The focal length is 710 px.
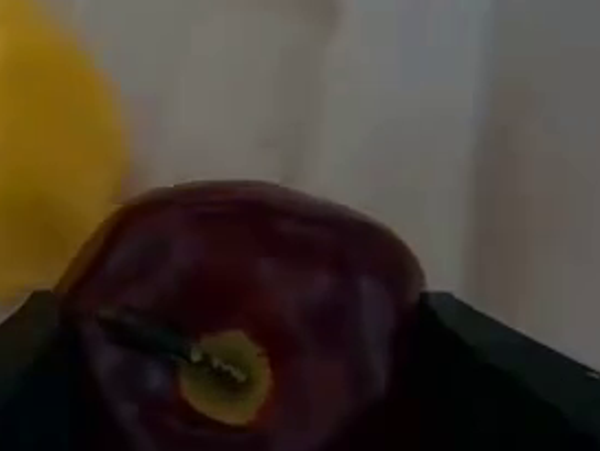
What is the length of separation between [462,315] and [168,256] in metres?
0.040

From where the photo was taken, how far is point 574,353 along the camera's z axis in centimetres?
18.4

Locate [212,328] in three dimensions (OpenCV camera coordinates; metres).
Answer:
(-0.011, 0.013, 0.091)

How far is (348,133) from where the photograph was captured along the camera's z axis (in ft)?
0.684

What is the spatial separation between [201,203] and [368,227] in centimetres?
2.4

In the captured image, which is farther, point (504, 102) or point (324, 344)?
point (504, 102)

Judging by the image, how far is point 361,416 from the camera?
3.55 inches

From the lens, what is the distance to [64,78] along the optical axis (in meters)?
0.146

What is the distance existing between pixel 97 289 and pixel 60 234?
66mm

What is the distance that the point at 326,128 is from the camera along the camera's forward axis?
0.210 m

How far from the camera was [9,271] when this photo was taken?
16.1 cm

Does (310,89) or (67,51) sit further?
(310,89)

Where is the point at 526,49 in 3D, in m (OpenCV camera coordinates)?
(0.062, -0.050, 0.212)

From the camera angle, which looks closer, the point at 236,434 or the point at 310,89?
the point at 236,434

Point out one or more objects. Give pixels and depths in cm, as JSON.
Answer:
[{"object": "dark maroon round fruit", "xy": [238, 383], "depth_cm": 8.8}]

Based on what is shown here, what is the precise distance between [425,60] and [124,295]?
5.78 inches

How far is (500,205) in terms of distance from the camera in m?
0.198

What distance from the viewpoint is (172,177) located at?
209mm
